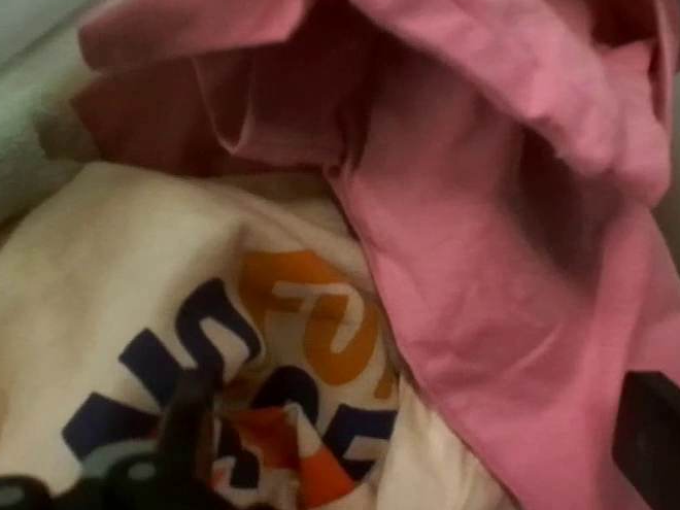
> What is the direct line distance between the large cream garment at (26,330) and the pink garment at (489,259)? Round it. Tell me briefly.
Straight line: 11 centimeters.
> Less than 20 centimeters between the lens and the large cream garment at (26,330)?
yep
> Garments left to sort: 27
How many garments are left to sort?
27 garments
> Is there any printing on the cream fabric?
Yes, there is.
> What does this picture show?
A close view of crumpled fabric, with a pink piece lying beside and partly over a cream one that has a printed design, and dark gripper parts at the lower edges.
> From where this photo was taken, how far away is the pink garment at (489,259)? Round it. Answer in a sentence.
The depth is 18 centimeters.
